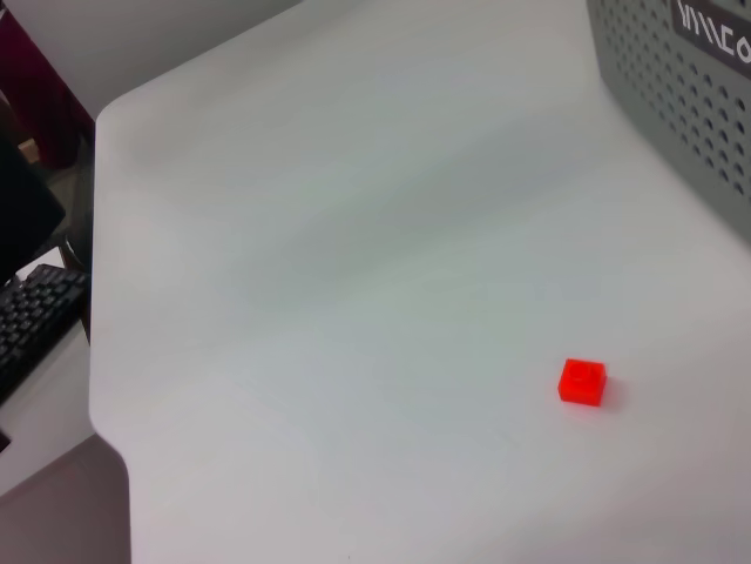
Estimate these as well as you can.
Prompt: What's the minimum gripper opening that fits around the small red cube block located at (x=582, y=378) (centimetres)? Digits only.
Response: 1.7

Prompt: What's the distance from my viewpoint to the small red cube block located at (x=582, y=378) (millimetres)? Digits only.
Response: 290

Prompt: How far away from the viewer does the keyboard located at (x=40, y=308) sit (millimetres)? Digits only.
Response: 804

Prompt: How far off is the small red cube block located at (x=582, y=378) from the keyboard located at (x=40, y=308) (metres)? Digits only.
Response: 0.693

